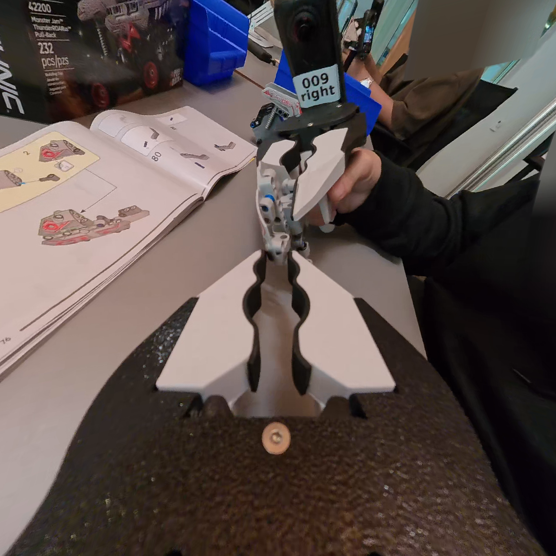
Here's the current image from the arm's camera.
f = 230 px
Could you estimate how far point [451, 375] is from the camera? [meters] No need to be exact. 0.24 meters
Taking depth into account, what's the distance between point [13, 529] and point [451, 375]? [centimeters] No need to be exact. 32 centimeters
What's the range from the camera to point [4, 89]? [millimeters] 190 millimeters
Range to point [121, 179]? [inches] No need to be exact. 8 inches
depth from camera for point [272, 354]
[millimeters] 178 millimeters
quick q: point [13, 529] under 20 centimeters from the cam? yes
